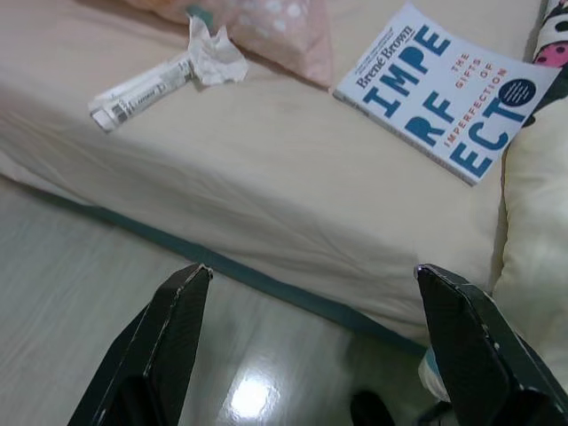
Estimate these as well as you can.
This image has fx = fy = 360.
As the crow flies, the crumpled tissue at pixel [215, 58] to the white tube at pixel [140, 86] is 0.094 m.
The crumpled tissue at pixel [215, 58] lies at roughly 0.427 m from the camera.
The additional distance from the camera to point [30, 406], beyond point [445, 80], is 0.200 m.
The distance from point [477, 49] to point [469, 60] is 0.019 m.
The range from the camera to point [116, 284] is 0.760 m.
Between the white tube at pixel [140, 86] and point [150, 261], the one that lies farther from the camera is point [150, 261].
